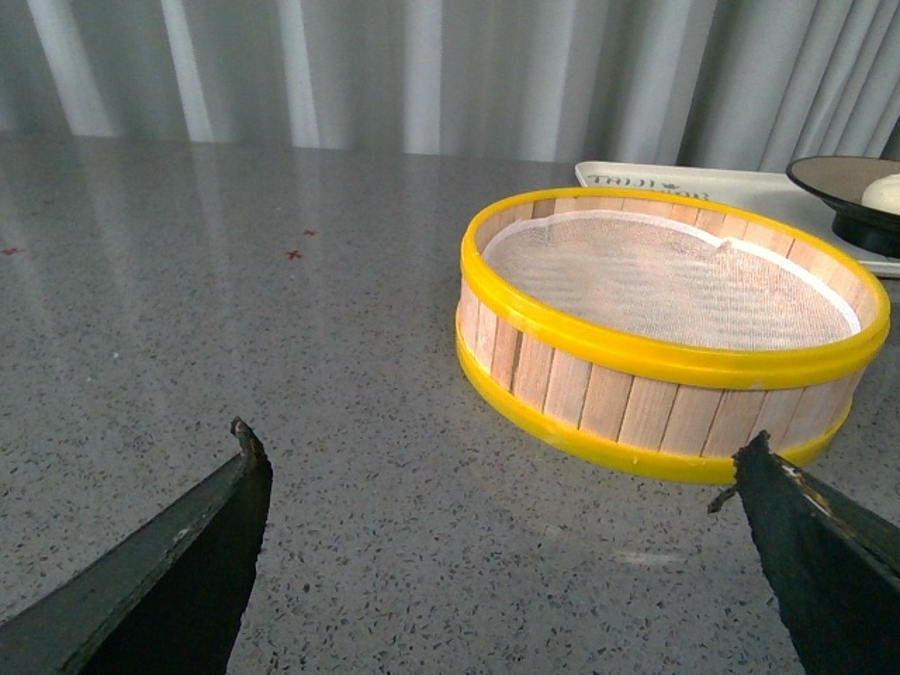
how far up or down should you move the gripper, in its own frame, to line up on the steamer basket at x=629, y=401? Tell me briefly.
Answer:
It's 7.0 centimeters down.
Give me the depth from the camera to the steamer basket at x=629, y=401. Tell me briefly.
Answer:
The depth is 23.8 centimeters.
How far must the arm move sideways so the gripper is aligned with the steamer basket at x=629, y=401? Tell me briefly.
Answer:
It's 6.8 centimeters right.
